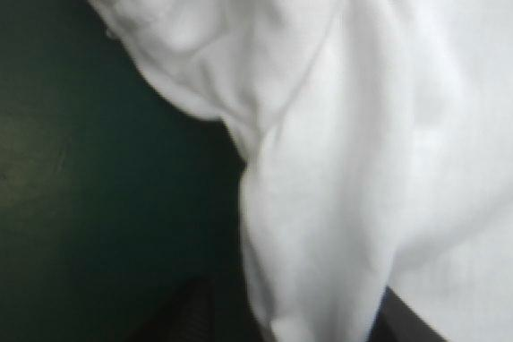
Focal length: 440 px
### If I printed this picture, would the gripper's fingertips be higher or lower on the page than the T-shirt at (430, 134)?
lower

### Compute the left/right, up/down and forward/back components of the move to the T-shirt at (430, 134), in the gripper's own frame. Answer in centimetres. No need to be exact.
right: 3, up: 5 and forward: 1

